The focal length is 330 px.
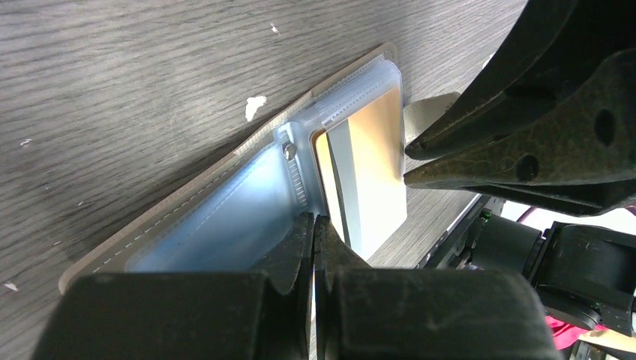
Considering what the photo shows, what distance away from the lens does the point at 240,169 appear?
116mm

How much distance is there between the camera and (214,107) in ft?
0.340

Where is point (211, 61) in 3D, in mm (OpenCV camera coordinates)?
(-33, -37, 98)

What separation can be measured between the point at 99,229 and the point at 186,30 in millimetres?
61

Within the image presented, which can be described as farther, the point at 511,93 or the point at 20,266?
the point at 511,93

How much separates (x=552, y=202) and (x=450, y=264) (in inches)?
8.36

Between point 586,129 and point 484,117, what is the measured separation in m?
0.052

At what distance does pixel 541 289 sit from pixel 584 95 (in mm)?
287

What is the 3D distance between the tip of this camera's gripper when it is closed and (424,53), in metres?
0.119

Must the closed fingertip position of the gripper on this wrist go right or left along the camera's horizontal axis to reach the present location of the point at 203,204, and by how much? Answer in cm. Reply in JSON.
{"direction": "left", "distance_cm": 3.6}

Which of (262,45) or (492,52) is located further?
(492,52)

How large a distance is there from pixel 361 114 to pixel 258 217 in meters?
0.061

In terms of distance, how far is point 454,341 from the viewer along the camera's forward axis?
0.029 metres

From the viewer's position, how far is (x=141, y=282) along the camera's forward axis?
3.3 cm

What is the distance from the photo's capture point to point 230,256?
4.60 inches

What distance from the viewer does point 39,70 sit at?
0.233ft

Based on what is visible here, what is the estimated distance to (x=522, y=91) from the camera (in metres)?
0.106

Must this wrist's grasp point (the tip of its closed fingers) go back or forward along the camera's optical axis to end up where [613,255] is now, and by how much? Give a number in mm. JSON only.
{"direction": "forward", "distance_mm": 119}

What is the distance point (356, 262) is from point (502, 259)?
0.302m

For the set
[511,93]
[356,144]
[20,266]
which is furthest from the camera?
[356,144]

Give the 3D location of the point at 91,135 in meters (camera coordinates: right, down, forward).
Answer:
(-0.058, -0.012, 0.082)

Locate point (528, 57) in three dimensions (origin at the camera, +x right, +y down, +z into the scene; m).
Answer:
(0.062, -0.037, 0.095)

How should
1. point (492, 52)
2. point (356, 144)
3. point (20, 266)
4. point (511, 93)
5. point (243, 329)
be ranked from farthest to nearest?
point (492, 52) > point (356, 144) > point (511, 93) > point (20, 266) > point (243, 329)

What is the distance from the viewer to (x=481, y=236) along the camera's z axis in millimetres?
342

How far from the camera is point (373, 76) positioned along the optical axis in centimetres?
14.8

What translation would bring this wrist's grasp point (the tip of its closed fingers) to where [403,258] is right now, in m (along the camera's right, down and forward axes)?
(0.072, 0.044, 0.113)
